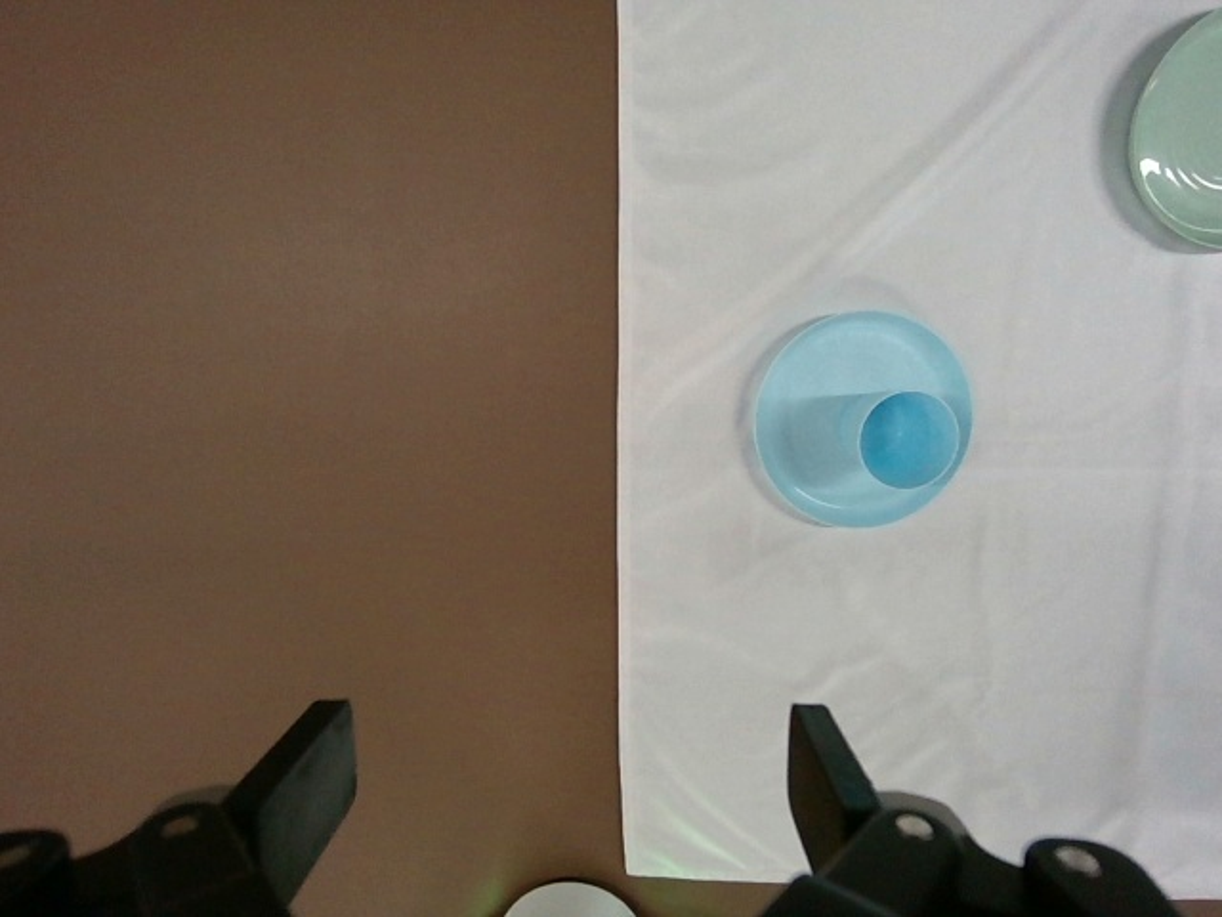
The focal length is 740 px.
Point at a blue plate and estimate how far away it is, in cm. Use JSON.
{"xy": [854, 352], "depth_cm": 62.4}
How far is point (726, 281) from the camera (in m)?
0.619
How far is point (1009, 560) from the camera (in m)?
0.657
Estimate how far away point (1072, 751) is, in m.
0.688
